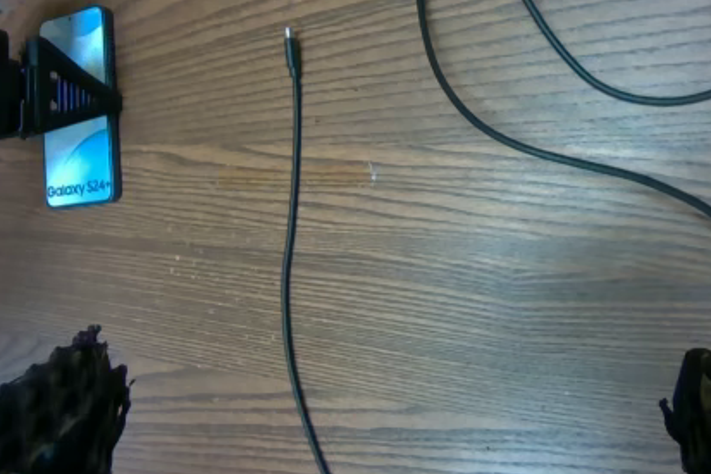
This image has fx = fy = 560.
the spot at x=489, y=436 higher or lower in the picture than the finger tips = lower
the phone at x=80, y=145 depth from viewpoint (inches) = 17.3
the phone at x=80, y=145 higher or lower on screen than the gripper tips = higher
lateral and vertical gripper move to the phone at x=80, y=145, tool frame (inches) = 10.3 left / 3.7 down
